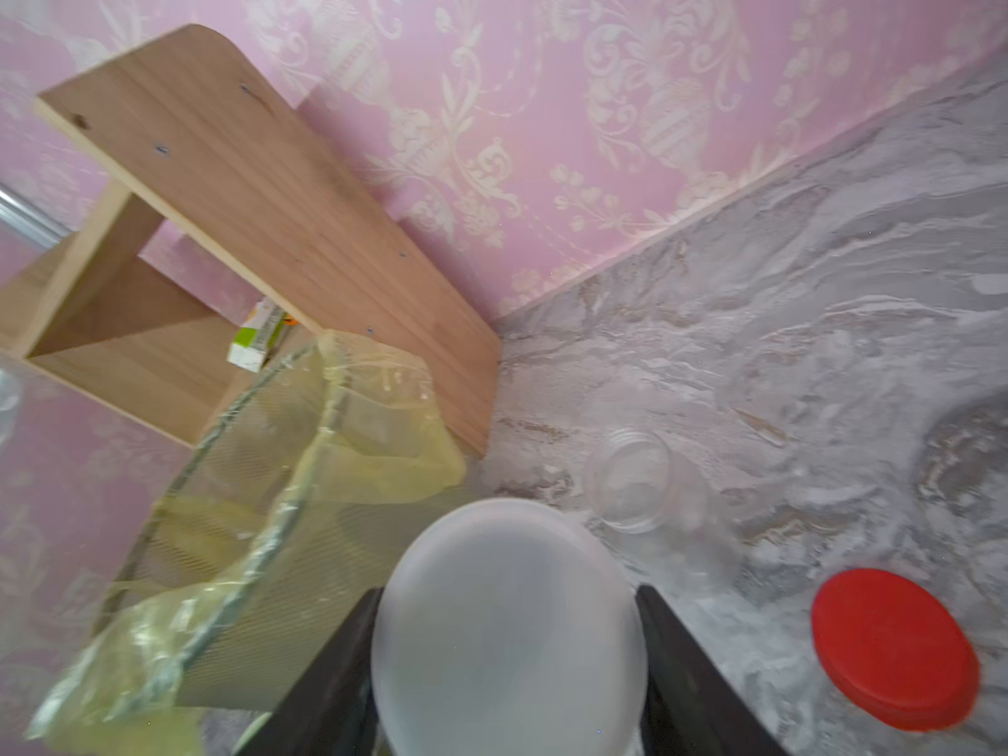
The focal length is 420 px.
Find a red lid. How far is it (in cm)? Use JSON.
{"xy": [892, 649], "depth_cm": 22.7}
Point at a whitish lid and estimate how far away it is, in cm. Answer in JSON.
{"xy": [507, 654], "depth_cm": 8.9}
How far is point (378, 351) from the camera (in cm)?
29.6
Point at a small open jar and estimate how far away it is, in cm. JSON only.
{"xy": [637, 481], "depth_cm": 27.0}
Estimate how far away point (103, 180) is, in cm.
63.9
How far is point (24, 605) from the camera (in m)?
0.56
